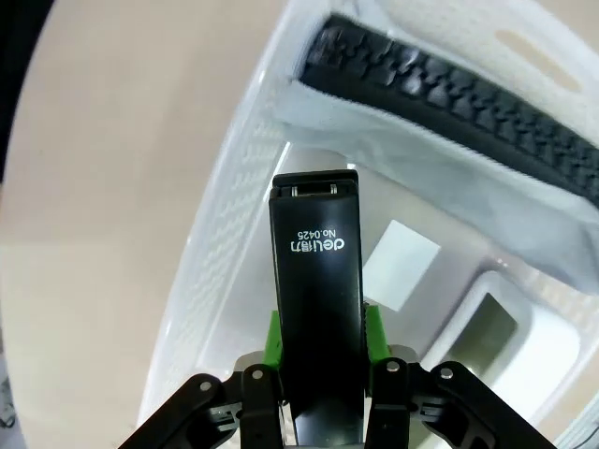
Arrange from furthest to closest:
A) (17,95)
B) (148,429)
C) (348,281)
(17,95) → (348,281) → (148,429)

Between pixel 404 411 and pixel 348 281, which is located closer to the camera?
pixel 404 411

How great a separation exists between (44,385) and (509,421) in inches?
12.26

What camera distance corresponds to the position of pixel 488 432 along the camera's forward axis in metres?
0.071

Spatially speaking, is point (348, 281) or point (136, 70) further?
point (136, 70)

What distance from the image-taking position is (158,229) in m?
0.201

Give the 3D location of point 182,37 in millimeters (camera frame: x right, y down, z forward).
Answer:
(-70, -124, 186)

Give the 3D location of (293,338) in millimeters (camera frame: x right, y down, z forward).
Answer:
(0, 37, 115)

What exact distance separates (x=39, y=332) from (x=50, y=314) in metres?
0.022

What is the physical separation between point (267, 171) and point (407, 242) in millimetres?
97

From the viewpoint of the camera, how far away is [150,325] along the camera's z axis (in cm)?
20.7

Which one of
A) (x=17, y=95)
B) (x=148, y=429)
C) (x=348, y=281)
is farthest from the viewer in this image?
(x=17, y=95)

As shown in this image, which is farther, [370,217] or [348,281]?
[370,217]

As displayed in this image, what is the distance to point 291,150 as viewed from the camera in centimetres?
19.4

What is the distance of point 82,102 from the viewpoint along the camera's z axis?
0.610ft

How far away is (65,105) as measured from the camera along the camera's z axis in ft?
0.606

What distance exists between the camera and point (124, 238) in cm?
20.0

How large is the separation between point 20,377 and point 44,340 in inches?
2.41

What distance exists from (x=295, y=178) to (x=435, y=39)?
6.42 inches

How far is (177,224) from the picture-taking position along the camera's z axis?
7.90 inches

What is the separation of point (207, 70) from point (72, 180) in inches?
4.50

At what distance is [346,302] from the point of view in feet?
0.368

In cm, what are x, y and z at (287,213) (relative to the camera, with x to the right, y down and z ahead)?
(-0.1, -0.6, 11.1)
